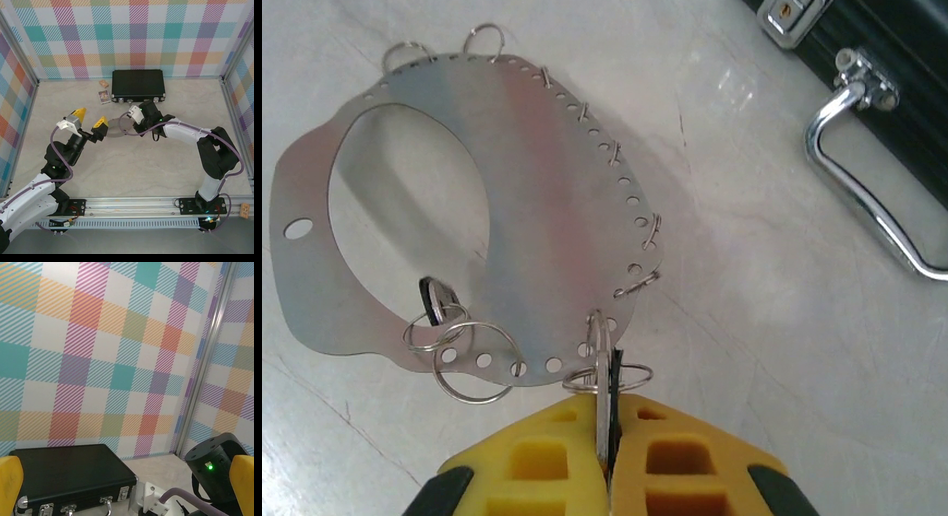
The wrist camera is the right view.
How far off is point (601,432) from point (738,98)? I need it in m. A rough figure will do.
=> About 0.20 m
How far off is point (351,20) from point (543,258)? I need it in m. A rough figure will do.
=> About 0.15 m
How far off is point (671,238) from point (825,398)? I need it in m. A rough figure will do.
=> About 0.10 m
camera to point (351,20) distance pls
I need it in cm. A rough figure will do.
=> About 20 cm
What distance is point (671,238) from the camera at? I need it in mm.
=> About 196 mm
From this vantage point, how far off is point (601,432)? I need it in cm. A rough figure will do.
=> About 7 cm
